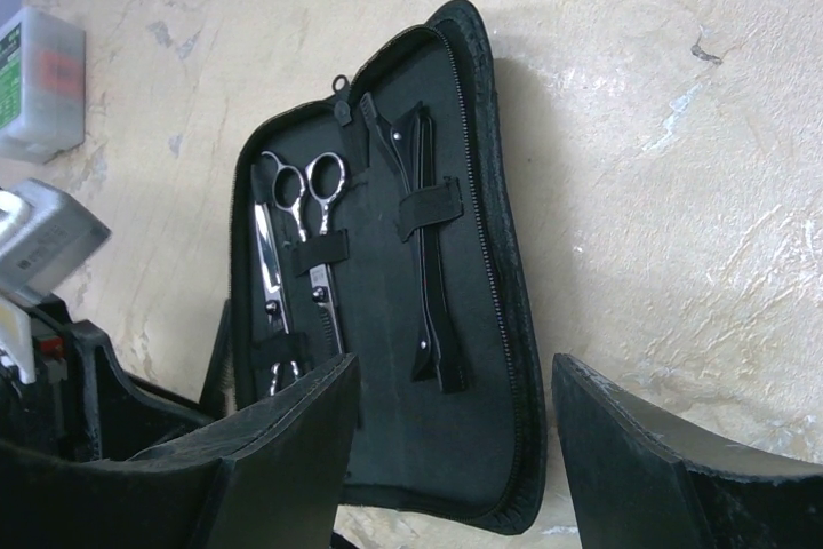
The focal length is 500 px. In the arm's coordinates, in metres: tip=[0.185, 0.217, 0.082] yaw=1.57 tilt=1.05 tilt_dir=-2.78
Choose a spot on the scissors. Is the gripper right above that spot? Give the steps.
Scissors: at (320, 273)
Where the gripper would land: (503, 365)
Error right in the picture ≈ -0.116 m
Error up in the picture ≈ 0.044 m
Picture right, in the arm's axes = (cos(yaw), sin(yaw)) = (cos(1.57), sin(1.57)) = (0.001, 1.000)
Picture up, in the arm's axes = (-sin(yaw), cos(yaw)) = (-1.000, 0.001)
Move = error right × picture right + error up × picture up = -0.116 × (0.001, 1.000) + 0.044 × (-1.000, 0.001) = (-0.044, -0.116) m
Target = tip + move = (0.185, 0.217) + (-0.044, -0.116) = (0.141, 0.101) m
Length of the move = √((-0.044)² + (-0.116)²) = 0.124 m
Lined up (within 0.02 m)? 0.124 ≥ 0.02, so no
